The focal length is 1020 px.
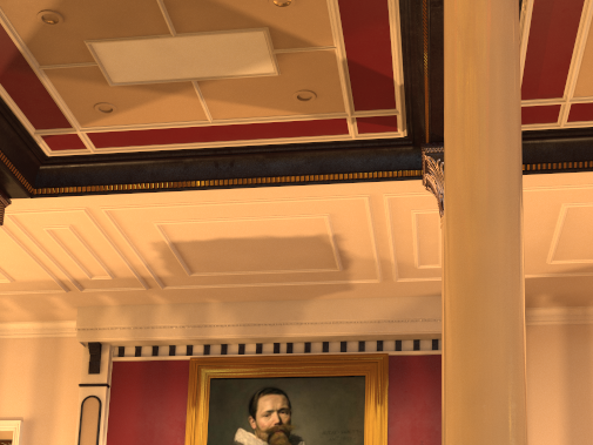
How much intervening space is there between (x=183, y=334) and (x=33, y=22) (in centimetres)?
615

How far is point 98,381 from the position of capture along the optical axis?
12991mm

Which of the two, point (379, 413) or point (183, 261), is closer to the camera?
point (183, 261)

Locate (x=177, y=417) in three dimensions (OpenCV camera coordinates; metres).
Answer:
(-1.48, 2.46, 12.75)

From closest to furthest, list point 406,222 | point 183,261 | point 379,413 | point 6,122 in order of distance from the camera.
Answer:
point 6,122
point 406,222
point 183,261
point 379,413

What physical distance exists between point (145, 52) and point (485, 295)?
13.2ft

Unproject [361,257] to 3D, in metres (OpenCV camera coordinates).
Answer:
(0.72, 0.40, 11.42)

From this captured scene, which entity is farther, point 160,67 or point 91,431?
point 91,431

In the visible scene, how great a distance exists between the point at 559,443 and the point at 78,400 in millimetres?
6202

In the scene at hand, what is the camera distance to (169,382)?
42.5 feet

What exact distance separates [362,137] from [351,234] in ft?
7.63

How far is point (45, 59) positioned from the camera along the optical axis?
25.3 feet

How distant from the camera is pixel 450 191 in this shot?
185 inches

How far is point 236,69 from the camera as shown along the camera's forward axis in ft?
25.6

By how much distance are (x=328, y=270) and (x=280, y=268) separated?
21.7 inches

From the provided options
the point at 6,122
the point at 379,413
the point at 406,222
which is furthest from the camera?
the point at 379,413

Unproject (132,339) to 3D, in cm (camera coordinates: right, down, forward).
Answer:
(-207, 148, 1288)

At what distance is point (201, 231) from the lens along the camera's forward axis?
35.6 ft

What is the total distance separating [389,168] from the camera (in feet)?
28.6

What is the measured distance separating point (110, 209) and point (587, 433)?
20.8 ft

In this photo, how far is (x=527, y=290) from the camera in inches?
484

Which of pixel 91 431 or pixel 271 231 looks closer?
pixel 271 231

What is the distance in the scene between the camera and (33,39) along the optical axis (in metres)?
7.48
